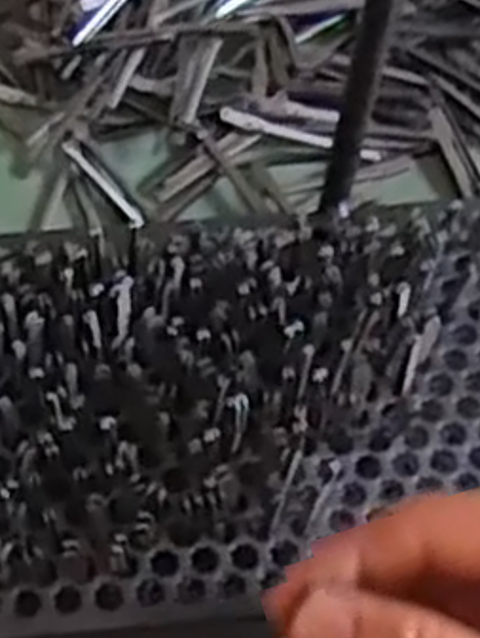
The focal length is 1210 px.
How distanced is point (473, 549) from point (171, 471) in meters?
0.109

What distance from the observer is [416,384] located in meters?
0.389

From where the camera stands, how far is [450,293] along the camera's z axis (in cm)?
40.6

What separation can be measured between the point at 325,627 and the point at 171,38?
0.314 meters

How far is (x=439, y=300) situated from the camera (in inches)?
15.83

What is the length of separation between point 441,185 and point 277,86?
0.080 m

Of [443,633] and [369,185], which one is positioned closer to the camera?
[443,633]

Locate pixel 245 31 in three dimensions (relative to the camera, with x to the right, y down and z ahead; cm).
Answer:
(0.2, -12.3, 53.3)

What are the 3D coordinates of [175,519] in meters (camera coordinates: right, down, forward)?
(-0.019, 0.059, 0.352)

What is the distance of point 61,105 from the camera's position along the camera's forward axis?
0.516 metres

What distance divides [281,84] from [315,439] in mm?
204

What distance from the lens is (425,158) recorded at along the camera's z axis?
521 millimetres

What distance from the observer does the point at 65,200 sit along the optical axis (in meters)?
0.496

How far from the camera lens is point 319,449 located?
37.3cm

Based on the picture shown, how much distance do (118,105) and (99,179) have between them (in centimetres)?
3.6

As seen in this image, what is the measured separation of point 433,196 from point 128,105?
0.132 meters

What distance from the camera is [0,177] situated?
0.497m

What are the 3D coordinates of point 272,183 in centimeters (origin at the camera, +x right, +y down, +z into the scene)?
(1.3, -5.5, 50.5)

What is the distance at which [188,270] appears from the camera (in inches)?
14.96
